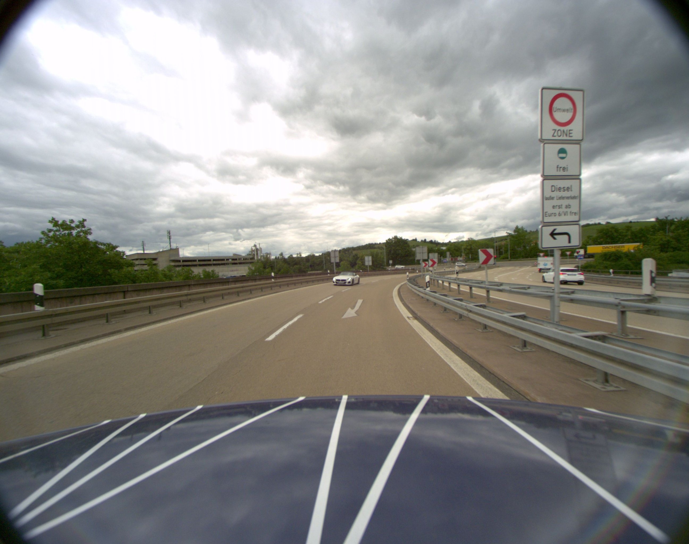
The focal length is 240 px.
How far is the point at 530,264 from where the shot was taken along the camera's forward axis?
6991 centimetres

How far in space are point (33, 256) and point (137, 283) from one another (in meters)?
5.40

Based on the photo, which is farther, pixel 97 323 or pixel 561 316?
pixel 97 323

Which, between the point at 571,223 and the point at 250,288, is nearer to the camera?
the point at 571,223

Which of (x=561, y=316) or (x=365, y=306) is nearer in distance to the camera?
(x=561, y=316)

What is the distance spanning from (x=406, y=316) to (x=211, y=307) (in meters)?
7.96

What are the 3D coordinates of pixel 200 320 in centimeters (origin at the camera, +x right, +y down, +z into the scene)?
(-485, 154, 807)

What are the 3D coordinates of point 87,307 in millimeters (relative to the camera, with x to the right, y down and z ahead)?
(-7511, 959, 7028)

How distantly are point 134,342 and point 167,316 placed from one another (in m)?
3.04

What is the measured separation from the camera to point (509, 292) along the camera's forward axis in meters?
6.52

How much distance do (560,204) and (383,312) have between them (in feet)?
20.5

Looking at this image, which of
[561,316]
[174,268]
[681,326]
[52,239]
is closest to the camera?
[681,326]

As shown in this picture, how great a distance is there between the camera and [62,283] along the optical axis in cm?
1423

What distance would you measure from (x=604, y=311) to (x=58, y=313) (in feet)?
40.7

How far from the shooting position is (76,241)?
51.8 ft

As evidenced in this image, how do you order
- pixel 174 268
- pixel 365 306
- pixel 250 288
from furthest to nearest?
pixel 174 268, pixel 250 288, pixel 365 306

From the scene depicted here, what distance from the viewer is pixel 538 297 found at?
5454 millimetres

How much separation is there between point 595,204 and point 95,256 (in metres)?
24.4

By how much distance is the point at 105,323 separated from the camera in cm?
665

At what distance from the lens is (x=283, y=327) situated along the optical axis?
703 centimetres

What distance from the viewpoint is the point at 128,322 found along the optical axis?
7530 mm

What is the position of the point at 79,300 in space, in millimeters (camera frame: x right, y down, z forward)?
(-7409, 719, 6725)

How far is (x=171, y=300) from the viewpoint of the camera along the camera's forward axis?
28.1 ft
